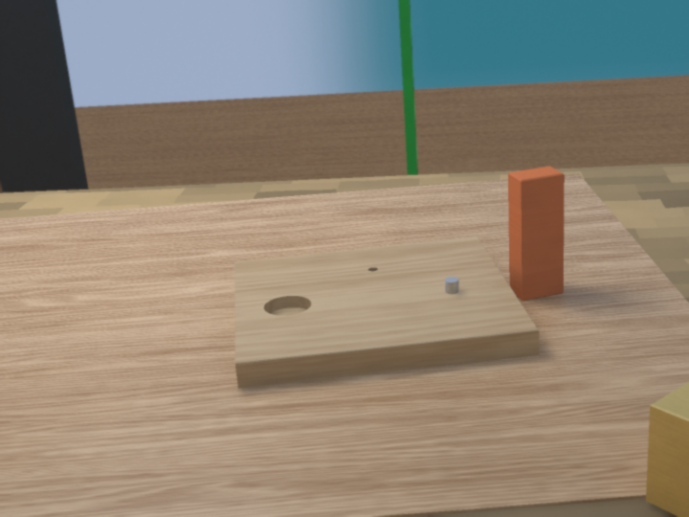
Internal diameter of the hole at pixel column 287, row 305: 1.1 inches
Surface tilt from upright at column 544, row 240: 0 deg
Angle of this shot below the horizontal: 21 deg
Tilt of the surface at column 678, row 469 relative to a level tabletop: 90 deg
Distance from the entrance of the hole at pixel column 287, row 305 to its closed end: 0.3 inches
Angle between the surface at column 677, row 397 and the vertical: 90 deg
